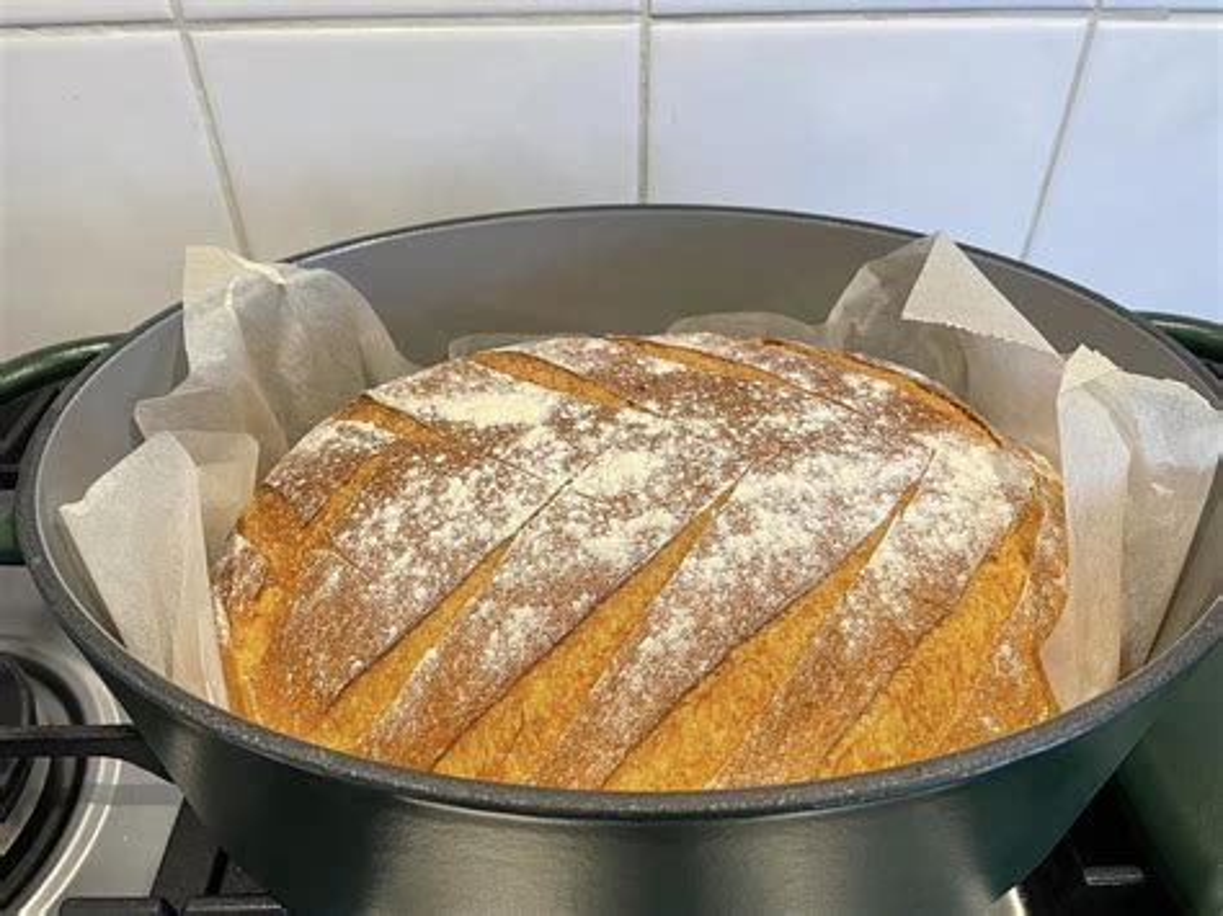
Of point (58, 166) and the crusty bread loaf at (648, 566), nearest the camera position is the crusty bread loaf at (648, 566).
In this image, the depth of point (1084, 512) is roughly 0.532 meters.
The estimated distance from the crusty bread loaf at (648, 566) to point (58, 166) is 0.255 meters.
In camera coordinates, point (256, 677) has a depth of 0.532 meters.
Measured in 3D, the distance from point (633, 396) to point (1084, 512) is 0.131 meters.
